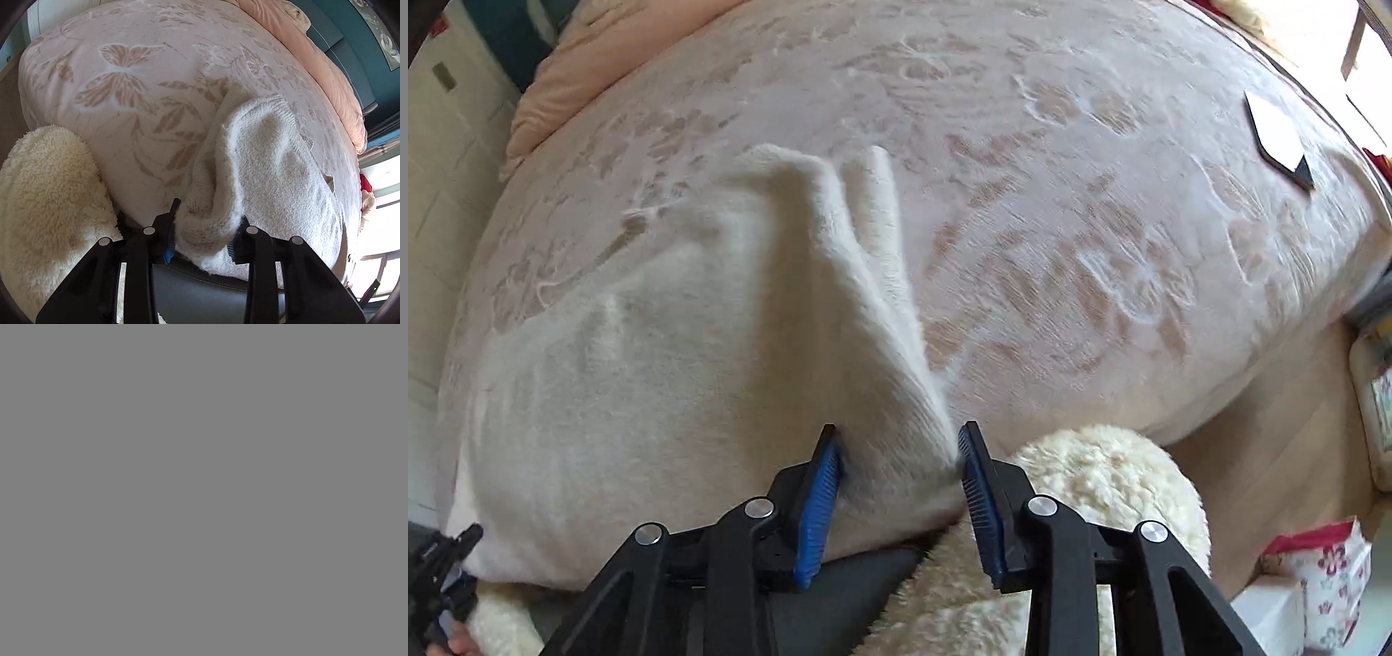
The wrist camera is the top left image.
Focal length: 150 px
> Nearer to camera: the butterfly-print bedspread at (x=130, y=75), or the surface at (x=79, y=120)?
Should be the surface at (x=79, y=120).
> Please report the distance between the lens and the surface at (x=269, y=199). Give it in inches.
6.8 inches or so.
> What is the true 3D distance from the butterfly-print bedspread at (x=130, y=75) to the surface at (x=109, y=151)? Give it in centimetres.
The distance is about 9.0 centimetres.
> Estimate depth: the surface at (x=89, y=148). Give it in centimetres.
The depth is 10.8 centimetres.
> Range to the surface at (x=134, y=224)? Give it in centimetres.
It's roughly 11.8 centimetres from the lens.
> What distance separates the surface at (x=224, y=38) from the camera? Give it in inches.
10.3 inches from the camera.
